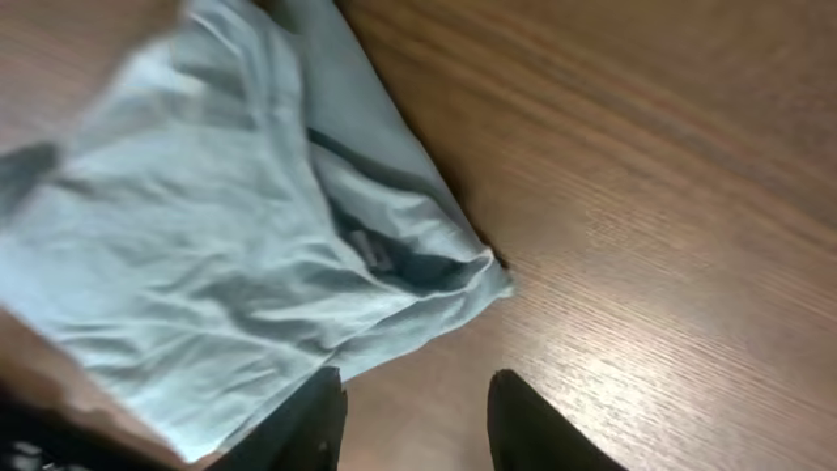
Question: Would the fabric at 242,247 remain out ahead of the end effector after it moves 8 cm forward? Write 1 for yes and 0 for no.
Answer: 1

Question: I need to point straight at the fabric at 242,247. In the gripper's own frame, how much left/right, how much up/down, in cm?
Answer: Move the gripper 8.9 cm to the left and 2.5 cm down.

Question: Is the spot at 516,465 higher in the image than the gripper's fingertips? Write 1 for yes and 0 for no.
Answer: 0.

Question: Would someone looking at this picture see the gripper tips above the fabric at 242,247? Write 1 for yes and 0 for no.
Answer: 0.

